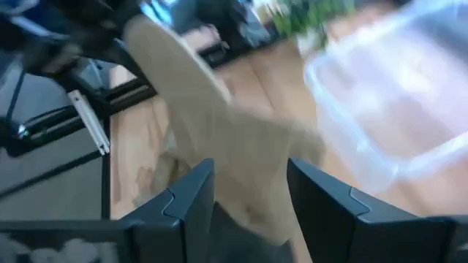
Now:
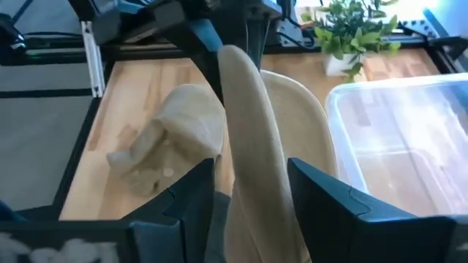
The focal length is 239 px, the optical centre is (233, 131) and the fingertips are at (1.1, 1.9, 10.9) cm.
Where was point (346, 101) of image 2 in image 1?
[326, 68]
